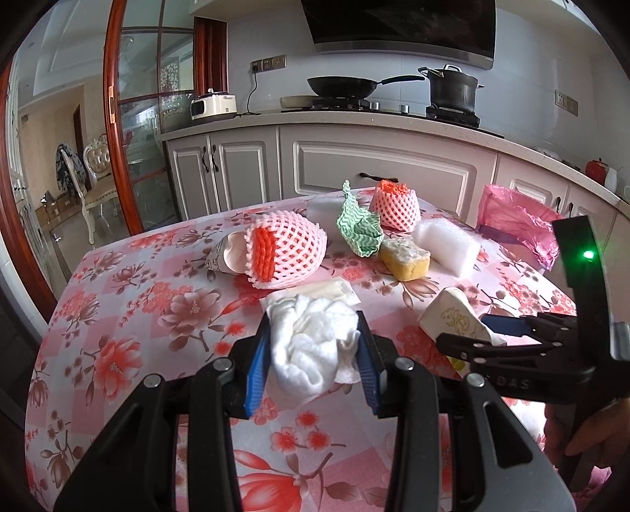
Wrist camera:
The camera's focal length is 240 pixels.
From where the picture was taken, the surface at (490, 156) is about 53 cm away.
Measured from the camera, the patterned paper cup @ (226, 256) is 27 cm away.
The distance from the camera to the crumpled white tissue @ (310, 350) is 9 cm.
